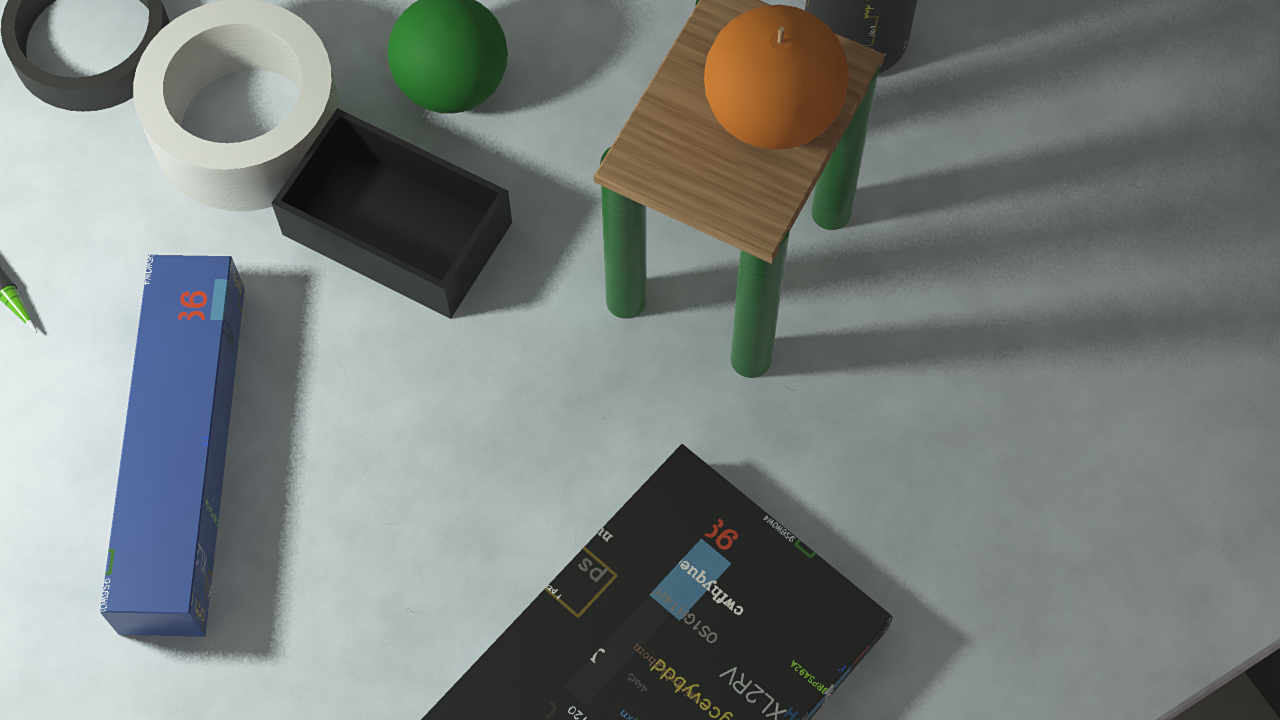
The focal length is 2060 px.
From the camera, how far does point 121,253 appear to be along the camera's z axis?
1.137 m

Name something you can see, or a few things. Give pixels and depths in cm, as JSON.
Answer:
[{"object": "tray", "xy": [393, 212], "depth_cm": 114.3}, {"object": "box", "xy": [174, 448], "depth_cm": 104.6}]

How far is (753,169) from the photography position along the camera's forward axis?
983mm

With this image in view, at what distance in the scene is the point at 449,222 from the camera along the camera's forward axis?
114.0 centimetres

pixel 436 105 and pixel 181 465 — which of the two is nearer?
pixel 181 465

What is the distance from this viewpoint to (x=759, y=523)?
1048 millimetres

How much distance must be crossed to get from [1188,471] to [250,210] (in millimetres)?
529

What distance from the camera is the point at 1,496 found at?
1.079 m

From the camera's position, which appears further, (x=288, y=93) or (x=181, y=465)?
(x=288, y=93)

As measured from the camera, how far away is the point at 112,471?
3.559ft

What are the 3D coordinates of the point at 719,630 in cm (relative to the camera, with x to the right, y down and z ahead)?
(4.0, 13.5, 102.5)

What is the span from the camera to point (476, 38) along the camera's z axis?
3.679 ft

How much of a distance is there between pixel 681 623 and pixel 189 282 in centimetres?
31.5

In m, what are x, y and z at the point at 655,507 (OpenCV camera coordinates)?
(0.008, 0.075, 1.052)

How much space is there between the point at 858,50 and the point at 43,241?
464mm

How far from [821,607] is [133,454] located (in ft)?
1.169

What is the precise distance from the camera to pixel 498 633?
1049mm
